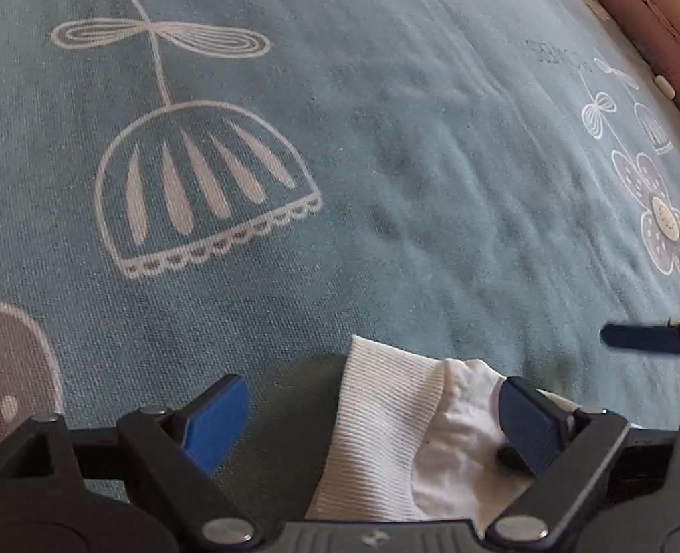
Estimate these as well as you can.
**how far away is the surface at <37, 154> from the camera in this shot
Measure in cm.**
17.1 centimetres

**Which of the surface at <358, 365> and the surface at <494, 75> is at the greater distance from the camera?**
the surface at <494, 75>

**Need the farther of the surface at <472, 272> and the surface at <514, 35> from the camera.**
the surface at <514, 35>

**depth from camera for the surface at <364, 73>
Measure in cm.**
28.4 centimetres

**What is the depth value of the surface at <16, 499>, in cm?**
6.0 centimetres

